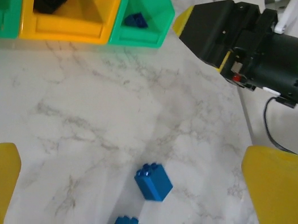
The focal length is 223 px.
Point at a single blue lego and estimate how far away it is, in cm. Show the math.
Position in the image: (153, 181)
Edges: (140, 189), (167, 175)
Size in pixels = sqrt((167 - 140)^2 + (189 - 175)^2) = 30 px
Actual size ≈ 4.3 cm
Depth = focal length * actual size / size in pixels = 223 * 4.3 / 30 = 32.0 cm
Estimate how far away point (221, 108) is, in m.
0.54
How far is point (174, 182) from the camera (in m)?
0.36
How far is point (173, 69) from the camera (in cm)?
46.1
